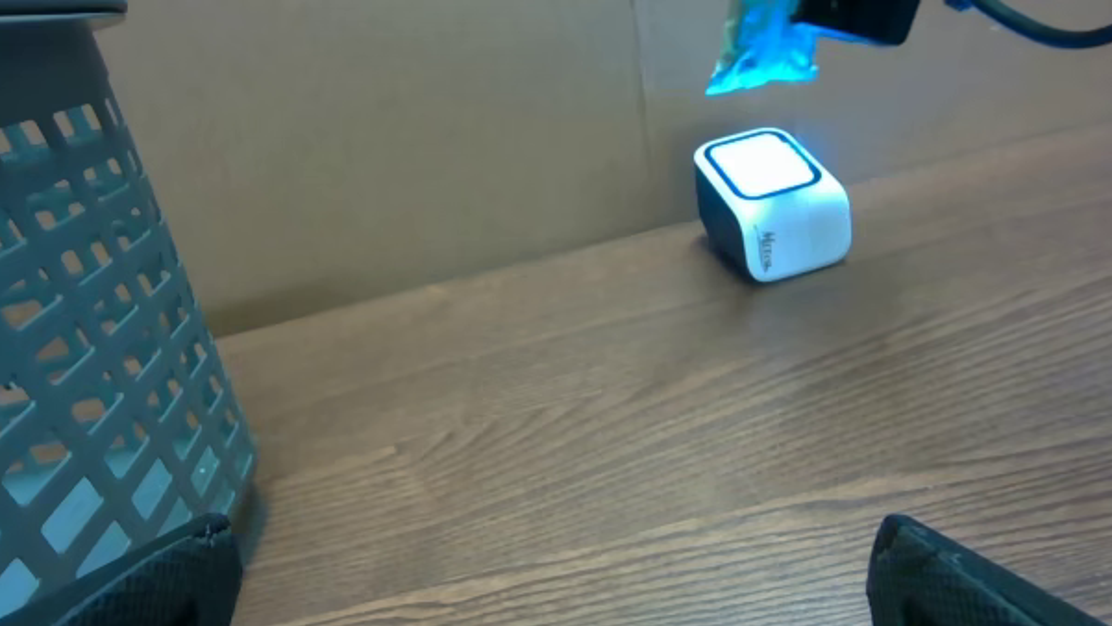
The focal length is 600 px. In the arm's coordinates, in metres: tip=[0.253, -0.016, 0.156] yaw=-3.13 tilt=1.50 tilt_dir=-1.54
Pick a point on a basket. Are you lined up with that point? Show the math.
Basket: pixel (104, 441)
Going straight down, the gripper lands: below the picture
Error right in the picture: about -0.179 m
Error up in the picture: about 0.108 m
Picture right, in the arm's axes = (cos(yaw), sin(yaw)) = (cos(-3.13), sin(-3.13)) = (-1.000, -0.012)
Picture up, in the arm's axes = (-sin(yaw), cos(yaw)) = (0.012, -1.000)
Move = error right * picture right + error up * picture up = -0.179 * (-1.000, -0.012) + 0.108 * (0.012, -1.000) = (0.180, -0.106) m
Target = tip + move = (0.253, -0.016) + (0.180, -0.106) = (0.433, -0.122) m
Length of the move = sqrt(0.180^2 + (-0.106)^2) = 0.209 m
Lined up (within 0.02 m)? 0.209 >= 0.02, so no
